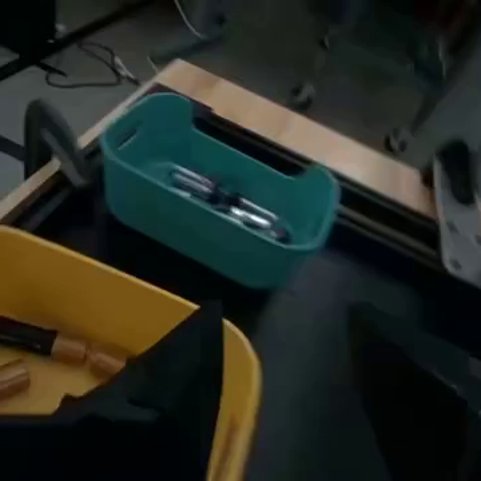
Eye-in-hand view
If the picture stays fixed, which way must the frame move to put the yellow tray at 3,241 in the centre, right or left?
left
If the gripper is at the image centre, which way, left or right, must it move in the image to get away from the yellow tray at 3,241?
right
